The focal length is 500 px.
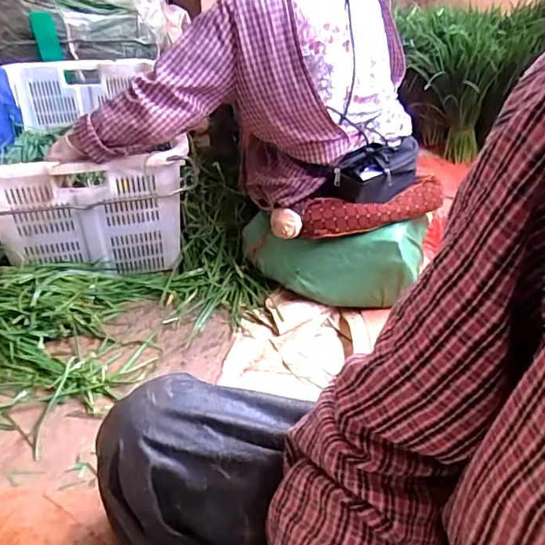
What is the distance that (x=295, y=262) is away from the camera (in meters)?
1.149

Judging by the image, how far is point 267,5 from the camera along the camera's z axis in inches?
34.64

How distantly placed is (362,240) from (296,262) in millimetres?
157

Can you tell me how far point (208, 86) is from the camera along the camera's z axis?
3.074 ft

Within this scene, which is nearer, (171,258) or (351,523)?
(351,523)

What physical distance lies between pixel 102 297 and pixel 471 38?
4.599 ft

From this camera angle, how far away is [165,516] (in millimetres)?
412

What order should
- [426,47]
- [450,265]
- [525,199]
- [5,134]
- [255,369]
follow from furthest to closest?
[426,47]
[5,134]
[255,369]
[450,265]
[525,199]

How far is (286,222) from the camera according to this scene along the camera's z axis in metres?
1.078

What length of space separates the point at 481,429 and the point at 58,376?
2.804ft

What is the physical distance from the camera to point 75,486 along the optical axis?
2.732ft

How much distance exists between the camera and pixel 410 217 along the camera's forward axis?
1116 mm

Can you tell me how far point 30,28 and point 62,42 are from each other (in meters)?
0.087

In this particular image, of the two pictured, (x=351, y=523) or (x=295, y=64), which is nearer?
(x=351, y=523)

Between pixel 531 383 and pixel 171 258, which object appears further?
pixel 171 258

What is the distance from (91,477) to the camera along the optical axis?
33.23 inches

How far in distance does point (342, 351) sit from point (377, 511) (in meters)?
0.729

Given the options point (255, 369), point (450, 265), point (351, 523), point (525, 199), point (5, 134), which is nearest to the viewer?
point (525, 199)

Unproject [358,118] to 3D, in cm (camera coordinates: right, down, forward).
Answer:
(17.7, -31.7, 101.8)

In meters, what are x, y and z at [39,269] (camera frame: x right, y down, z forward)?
(-0.487, -0.007, 1.057)

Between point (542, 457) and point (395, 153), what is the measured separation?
91.4cm

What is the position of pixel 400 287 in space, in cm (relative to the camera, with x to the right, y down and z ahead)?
(28.7, 3.1, 111.3)

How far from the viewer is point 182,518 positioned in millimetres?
417
